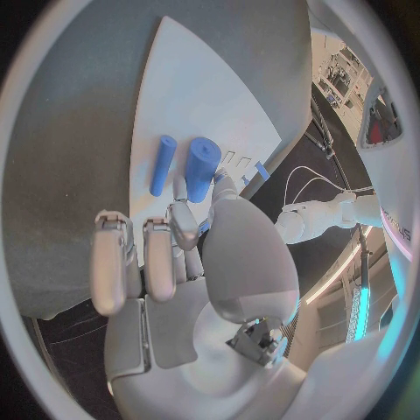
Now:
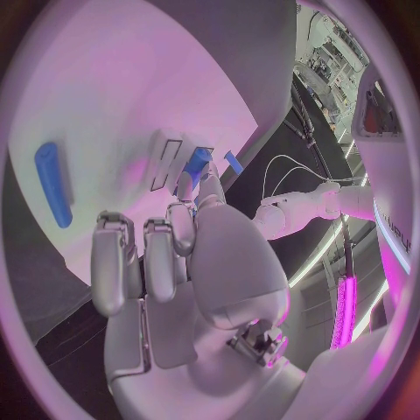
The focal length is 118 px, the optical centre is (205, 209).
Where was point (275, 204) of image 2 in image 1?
[295, 211]
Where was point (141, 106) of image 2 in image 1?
[216, 127]
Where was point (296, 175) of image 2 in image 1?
[315, 185]
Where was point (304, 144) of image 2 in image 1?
[323, 156]
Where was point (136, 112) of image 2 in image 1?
[213, 130]
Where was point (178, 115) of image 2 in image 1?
[233, 134]
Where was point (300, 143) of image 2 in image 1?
[320, 155]
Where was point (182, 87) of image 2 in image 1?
[238, 118]
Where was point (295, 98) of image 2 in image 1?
[314, 109]
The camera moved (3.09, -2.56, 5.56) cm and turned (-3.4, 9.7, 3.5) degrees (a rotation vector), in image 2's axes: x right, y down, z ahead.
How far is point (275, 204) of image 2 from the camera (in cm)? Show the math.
Match in image 1: (295, 211)
Lens distortion: too large to triangulate
Depth ≈ 32.8 cm
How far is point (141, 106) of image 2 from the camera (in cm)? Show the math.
Match in image 1: (216, 127)
Lens distortion: too large to triangulate
Depth ≈ 6.1 cm
